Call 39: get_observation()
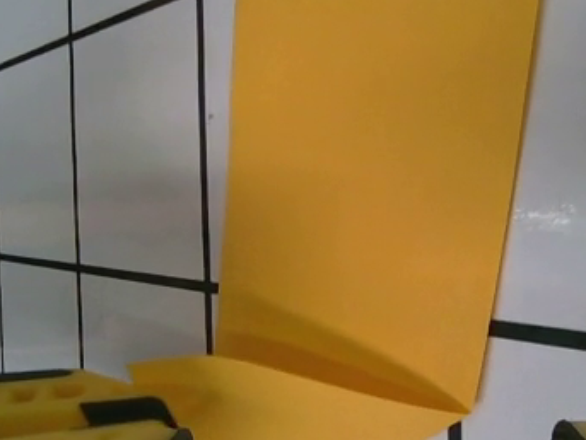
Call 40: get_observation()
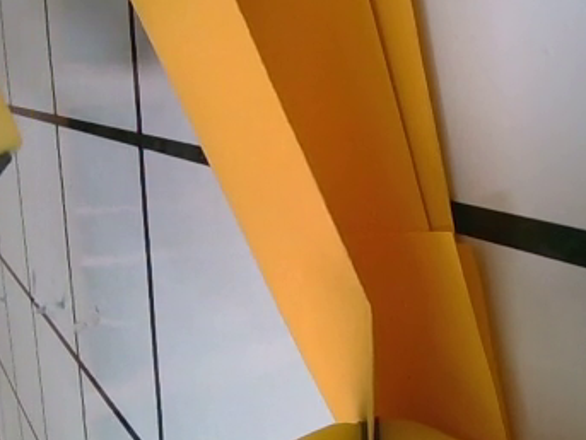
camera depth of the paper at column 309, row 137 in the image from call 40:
8.4 centimeters
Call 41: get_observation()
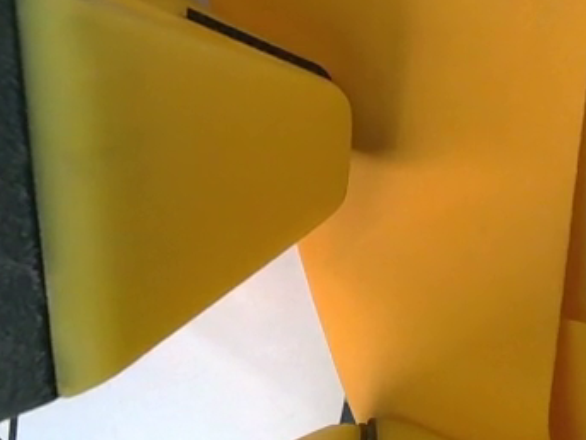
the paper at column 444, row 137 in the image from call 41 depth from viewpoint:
8.1 centimeters
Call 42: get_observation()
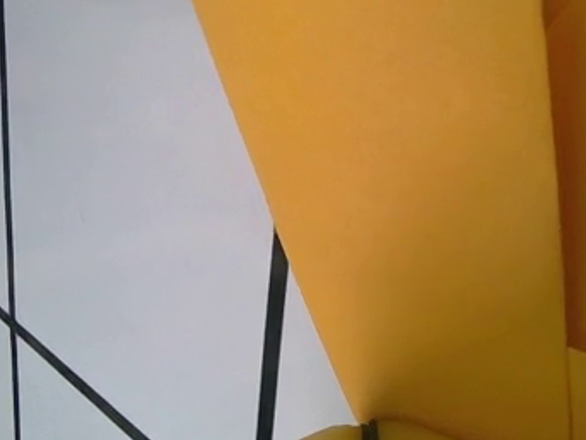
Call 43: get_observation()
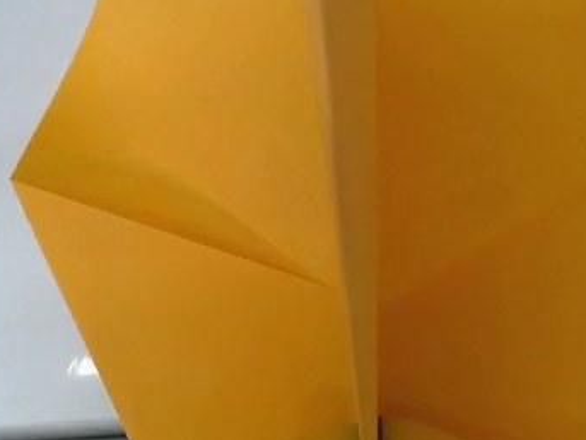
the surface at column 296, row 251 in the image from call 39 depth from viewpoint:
19.4 centimeters
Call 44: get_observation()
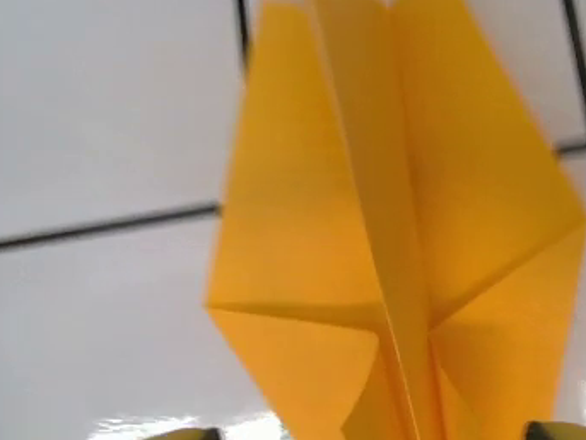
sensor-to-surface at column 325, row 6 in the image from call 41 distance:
9.3 centimeters
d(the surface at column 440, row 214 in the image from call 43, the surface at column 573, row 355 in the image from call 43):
2.7 centimeters
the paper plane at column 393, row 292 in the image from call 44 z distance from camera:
17.7 centimeters
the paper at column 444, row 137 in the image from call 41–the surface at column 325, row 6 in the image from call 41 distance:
2.7 centimeters
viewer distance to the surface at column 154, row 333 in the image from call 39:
25.8 centimeters
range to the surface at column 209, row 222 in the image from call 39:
22.7 centimeters
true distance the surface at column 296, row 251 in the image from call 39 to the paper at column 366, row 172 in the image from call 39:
3.5 centimeters
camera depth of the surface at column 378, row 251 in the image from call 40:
8.4 centimeters
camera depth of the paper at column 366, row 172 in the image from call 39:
17.2 centimeters
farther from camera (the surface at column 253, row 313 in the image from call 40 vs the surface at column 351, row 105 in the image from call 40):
the surface at column 253, row 313 in the image from call 40
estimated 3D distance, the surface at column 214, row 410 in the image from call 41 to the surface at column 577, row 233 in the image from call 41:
7.5 centimeters
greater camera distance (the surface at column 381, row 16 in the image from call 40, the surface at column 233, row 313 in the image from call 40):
the surface at column 233, row 313 in the image from call 40
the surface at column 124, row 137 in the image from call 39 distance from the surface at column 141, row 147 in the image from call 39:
1.4 centimeters
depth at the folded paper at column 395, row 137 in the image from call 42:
7.8 centimeters
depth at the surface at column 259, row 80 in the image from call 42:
9.3 centimeters
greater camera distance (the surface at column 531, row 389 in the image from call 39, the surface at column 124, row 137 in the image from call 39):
the surface at column 124, row 137 in the image from call 39
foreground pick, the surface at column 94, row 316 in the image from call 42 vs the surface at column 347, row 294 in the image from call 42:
the surface at column 347, row 294 in the image from call 42
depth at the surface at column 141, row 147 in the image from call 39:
25.9 centimeters
